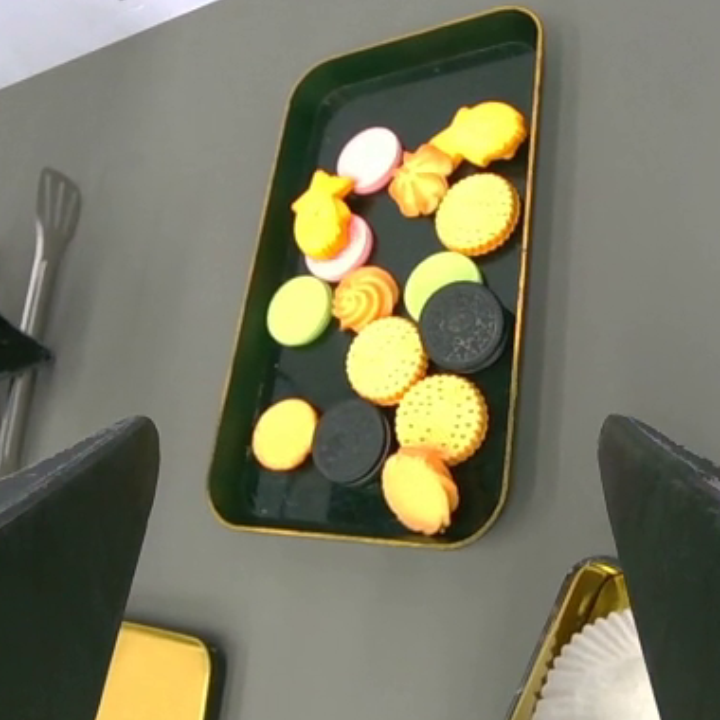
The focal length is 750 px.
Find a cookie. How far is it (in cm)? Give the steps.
Position in the image: (393, 343)
Edges: (354, 390), (416, 329)
Apparent size = sqrt((416 - 354)^2 + (390 - 329)^2) = 87 px
Actual size: about 4.7 cm
Depth = focal length * actual size / apparent size = 750 * 4.7 / 87 = 40.5 cm
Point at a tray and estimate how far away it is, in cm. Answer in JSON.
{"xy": [501, 97], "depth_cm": 44.2}
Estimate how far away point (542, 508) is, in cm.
34.1
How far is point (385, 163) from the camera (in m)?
0.454
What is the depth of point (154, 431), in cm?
15.0
